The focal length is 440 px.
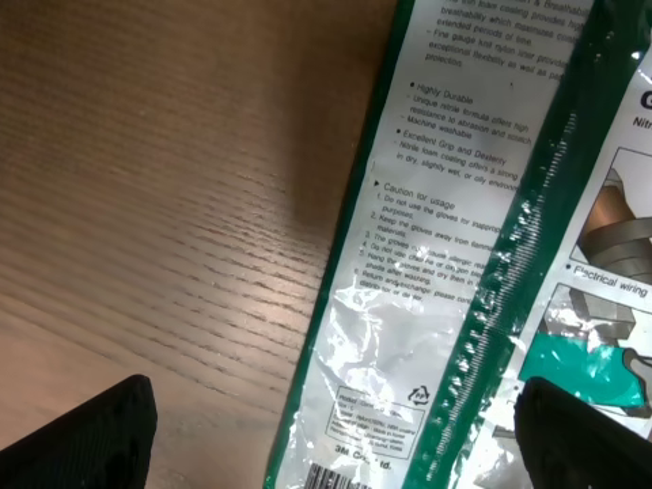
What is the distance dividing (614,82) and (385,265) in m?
0.090

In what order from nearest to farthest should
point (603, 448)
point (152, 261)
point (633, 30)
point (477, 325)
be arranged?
1. point (603, 448)
2. point (633, 30)
3. point (477, 325)
4. point (152, 261)

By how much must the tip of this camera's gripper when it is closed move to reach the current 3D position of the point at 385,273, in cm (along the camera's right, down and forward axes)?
(2.0, -2.4, 6.1)

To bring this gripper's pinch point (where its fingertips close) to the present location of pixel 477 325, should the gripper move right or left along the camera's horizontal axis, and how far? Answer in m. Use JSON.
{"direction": "right", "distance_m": 0.053}

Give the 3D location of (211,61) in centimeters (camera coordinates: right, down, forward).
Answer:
(-4.1, -6.5, 15.6)

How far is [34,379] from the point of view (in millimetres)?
195

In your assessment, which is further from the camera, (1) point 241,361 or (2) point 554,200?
(1) point 241,361

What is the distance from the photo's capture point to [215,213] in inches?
6.65

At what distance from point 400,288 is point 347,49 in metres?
0.085

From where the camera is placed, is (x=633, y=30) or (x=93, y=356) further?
(x=93, y=356)

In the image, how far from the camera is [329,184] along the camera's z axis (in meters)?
0.162

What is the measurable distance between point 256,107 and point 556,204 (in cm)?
10.7

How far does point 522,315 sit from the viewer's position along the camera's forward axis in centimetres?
15.3

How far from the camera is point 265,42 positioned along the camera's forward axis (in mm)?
153

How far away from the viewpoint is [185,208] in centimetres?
17.0

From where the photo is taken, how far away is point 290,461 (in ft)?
0.586

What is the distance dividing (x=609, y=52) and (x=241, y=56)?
0.117 metres

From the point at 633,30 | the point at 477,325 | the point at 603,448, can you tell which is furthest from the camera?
the point at 477,325

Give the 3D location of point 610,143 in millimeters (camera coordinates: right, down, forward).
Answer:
(89, -31, 135)

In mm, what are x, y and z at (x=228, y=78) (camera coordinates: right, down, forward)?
(-35, -59, 157)

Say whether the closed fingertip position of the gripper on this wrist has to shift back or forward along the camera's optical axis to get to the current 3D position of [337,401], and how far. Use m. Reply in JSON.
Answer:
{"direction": "forward", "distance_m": 0.075}

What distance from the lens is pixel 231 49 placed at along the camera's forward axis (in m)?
0.155

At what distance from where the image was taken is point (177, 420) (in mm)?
191

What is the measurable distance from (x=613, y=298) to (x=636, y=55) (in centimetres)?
7.6

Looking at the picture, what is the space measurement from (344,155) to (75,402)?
0.526 ft

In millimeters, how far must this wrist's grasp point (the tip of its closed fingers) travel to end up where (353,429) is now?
85

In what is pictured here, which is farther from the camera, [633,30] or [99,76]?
[99,76]
